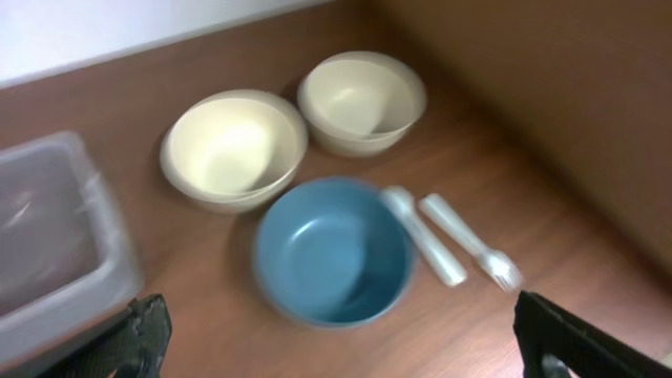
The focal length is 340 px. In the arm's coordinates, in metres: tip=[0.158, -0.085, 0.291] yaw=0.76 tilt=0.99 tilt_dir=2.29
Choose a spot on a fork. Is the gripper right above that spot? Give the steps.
Fork: at (496, 263)
Where the gripper would land: (315, 375)
Offset right in the image ≈ 0.221 m
Offset up in the image ≈ 0.125 m
Image right, in the arm's axes = (cos(yaw), sin(yaw)) = (cos(0.76), sin(0.76)) = (0.725, 0.689)
Image up, in the arm's axes = (-sin(yaw), cos(yaw)) = (-0.689, 0.725)
Move = offset right * image right + offset up * image up = 0.221 * (0.725, 0.689) + 0.125 * (-0.689, 0.725) = (0.074, 0.243) m
New position = tip + move = (0.158, -0.085) + (0.074, 0.243) = (0.232, 0.158) m
Length of the move = sqrt(0.074^2 + 0.243^2) = 0.254 m
Lined up (within 0.02 m)? 0.254 >= 0.02, so no
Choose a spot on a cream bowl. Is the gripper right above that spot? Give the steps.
Cream bowl: at (236, 141)
Where the gripper would land: (315, 375)
Offset right in the image ≈ -0.127 m
Offset up in the image ≈ 0.304 m
Image right, in the arm's axes = (cos(yaw), sin(yaw)) = (cos(0.76), sin(0.76)) = (0.725, 0.689)
Image up, in the arm's axes = (-sin(yaw), cos(yaw)) = (-0.689, 0.725)
Move = offset right * image right + offset up * image up = -0.127 * (0.725, 0.689) + 0.304 * (-0.689, 0.725) = (-0.302, 0.133) m
New position = tip + move = (0.158, -0.085) + (-0.302, 0.133) = (-0.144, 0.048) m
Length of the move = sqrt((-0.302)^2 + 0.133^2) = 0.330 m
Lined up (within 0.02 m)? 0.330 >= 0.02, so no
